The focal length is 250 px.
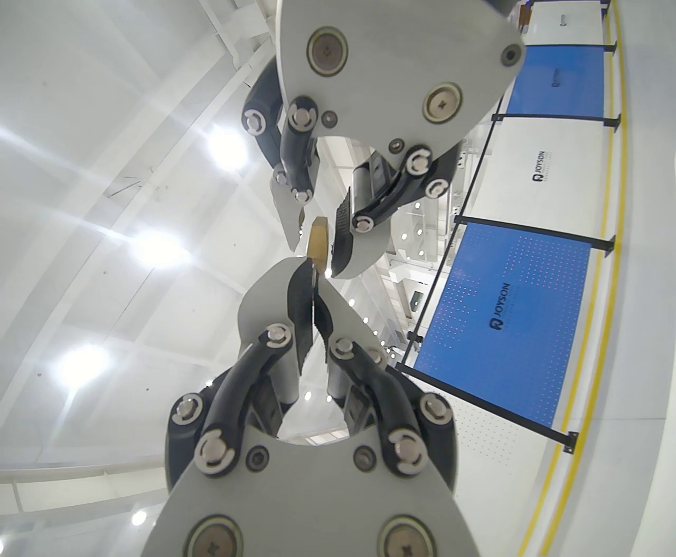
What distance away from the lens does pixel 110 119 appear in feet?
7.25

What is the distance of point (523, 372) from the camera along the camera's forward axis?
5.174ft

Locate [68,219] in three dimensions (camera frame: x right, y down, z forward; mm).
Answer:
(-2161, -534, 2040)

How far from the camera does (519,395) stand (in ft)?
5.04

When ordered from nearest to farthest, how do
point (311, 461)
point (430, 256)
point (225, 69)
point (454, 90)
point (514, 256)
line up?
point (311, 461)
point (454, 90)
point (514, 256)
point (225, 69)
point (430, 256)

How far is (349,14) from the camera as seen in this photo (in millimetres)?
73

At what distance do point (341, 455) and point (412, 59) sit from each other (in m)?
0.12

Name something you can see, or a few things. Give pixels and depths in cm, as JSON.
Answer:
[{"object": "thin key", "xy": [318, 244], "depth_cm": 16.1}]

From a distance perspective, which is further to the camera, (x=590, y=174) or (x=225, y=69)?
(x=225, y=69)

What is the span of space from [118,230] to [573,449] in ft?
12.39

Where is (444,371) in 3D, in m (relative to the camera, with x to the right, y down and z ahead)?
(0.903, 0.644, 1.786)

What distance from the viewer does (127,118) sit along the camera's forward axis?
7.548 feet

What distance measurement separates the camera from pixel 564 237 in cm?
182.0

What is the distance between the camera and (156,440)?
3383mm

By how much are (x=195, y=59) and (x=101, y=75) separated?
3.235 feet

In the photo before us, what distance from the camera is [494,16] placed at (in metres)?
0.07

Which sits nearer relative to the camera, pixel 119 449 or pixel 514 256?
pixel 514 256

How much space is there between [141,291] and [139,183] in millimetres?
1168
